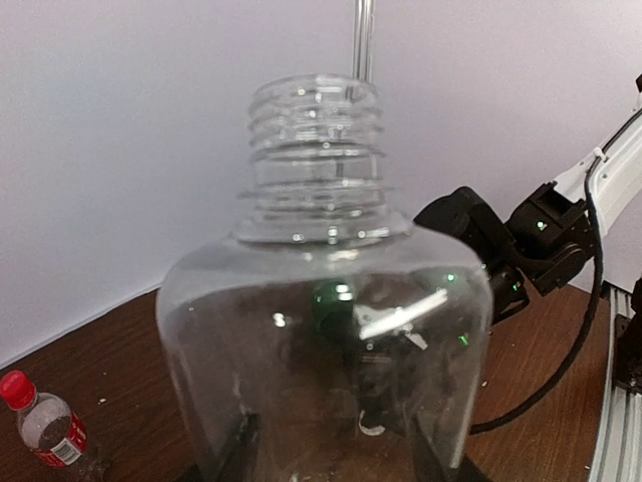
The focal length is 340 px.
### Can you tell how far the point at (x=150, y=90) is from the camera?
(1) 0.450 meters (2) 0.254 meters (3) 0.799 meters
(1) 0.450 meters

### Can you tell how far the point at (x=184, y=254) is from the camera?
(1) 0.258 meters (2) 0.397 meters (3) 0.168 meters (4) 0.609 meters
(4) 0.609 meters

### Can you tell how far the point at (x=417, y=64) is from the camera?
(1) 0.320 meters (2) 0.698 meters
(2) 0.698 meters

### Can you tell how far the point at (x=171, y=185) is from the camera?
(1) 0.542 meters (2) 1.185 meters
(1) 0.542 meters

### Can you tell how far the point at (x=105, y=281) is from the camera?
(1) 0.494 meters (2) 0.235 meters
(1) 0.494 meters

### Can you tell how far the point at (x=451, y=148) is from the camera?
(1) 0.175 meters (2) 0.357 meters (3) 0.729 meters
(3) 0.729 meters

